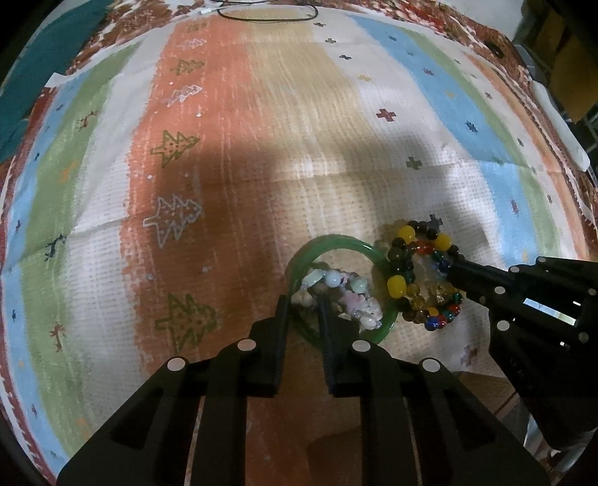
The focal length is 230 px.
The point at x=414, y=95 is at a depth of 20.2 cm.
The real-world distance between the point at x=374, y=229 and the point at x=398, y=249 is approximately 2.2 cm.
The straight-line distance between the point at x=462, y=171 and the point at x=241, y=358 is 23.3 cm.
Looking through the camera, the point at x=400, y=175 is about 16.5 cm away.
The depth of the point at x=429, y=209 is 16.1 cm.
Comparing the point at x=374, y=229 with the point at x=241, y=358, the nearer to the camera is the point at x=241, y=358.
